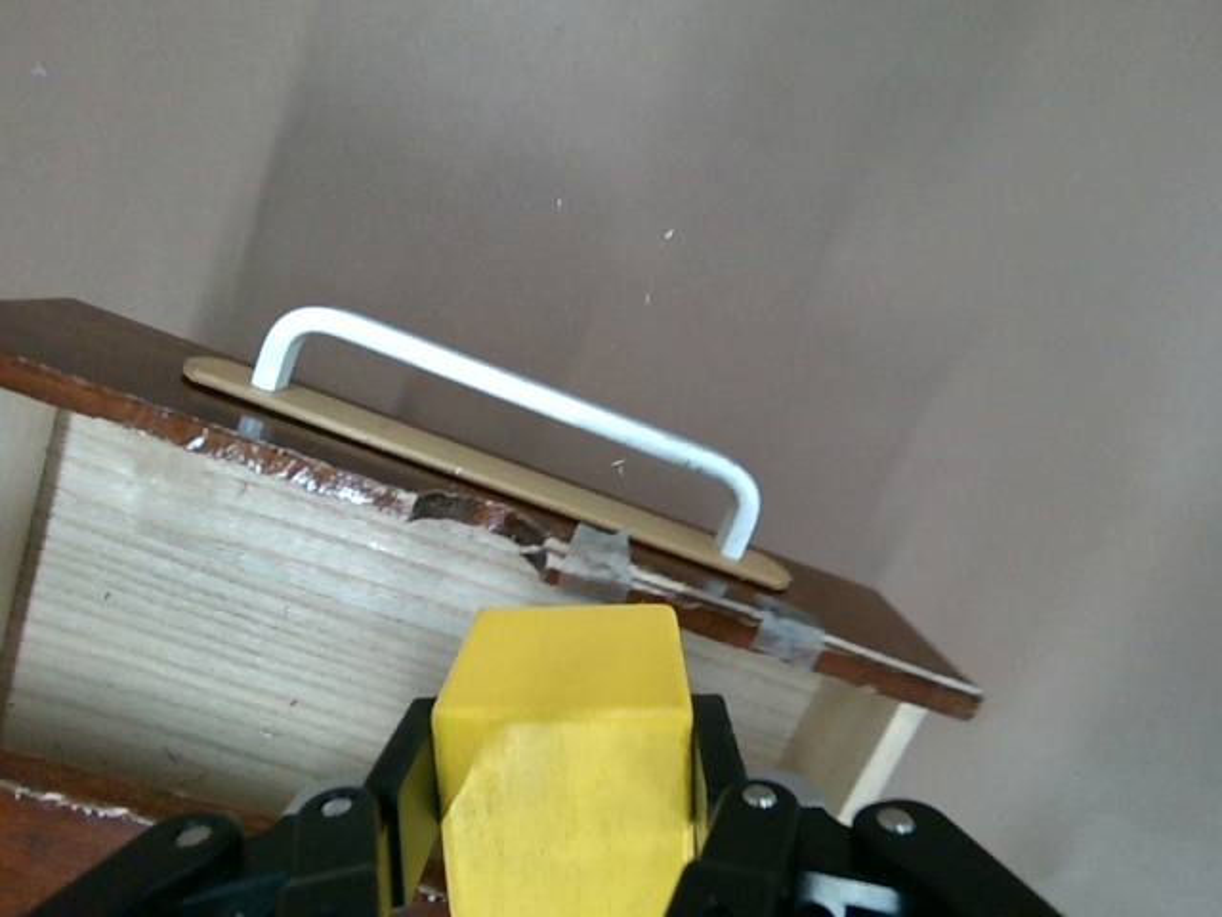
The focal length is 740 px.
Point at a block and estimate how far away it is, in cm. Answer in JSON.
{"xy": [564, 753], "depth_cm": 13.4}
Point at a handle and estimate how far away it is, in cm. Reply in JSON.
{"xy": [506, 392], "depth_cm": 23.3}
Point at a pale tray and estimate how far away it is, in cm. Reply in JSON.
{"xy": [249, 612], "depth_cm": 27.4}
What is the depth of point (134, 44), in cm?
32.5
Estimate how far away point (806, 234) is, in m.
0.366
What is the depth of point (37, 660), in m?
0.271
